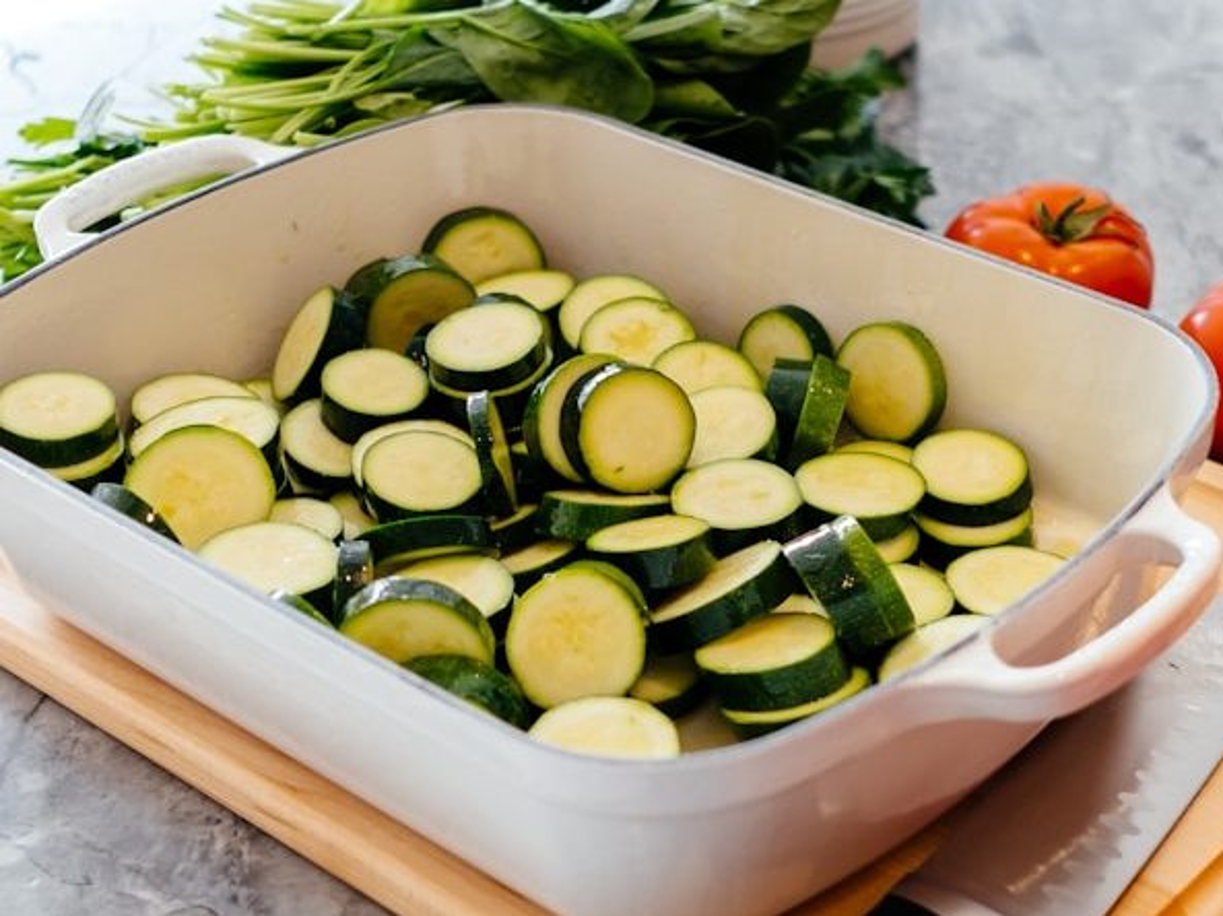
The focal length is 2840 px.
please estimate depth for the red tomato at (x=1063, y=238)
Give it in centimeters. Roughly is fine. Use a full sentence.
The red tomato at (x=1063, y=238) appears at a camera distance of 122 cm.
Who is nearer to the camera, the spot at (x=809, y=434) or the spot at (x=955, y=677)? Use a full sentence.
From the camera's viewpoint, the closer of the spot at (x=809, y=434) and the spot at (x=955, y=677) is the spot at (x=955, y=677).
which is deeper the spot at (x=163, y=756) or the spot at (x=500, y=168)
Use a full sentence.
Between the spot at (x=163, y=756) and the spot at (x=500, y=168), the one lying at greater depth is the spot at (x=500, y=168).
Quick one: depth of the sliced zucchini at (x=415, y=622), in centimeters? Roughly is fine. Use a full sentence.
The z-distance from the camera to the sliced zucchini at (x=415, y=622) is 88 cm.
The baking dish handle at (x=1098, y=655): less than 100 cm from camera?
Yes.
